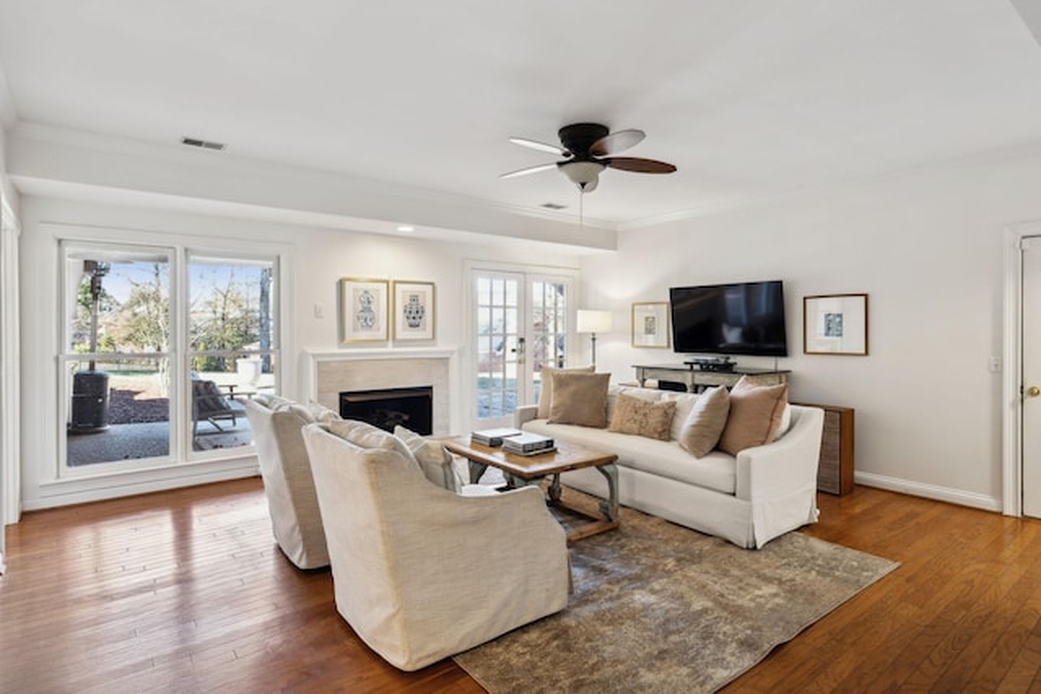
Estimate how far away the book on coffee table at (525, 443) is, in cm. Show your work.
Opposite edges: (502, 445), (555, 445)
Real span ≈ 34.7 cm
Span in the image = 555 − 502 = 53 px
Focal length ≈ 570 px
Depth = focal length × real span / span in the image = 570 × 34.7 / 53 = 373.2 cm
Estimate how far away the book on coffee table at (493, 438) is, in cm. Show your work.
Opposite edges: (470, 437), (521, 432)
Real span ≈ 35.8 cm
Span in the image = √((521 − 470)² + (437 − 432)²) = 51 px
Depth = focal length × real span / span in the image = 570 × 35.8 / 51 = 400.1 cm
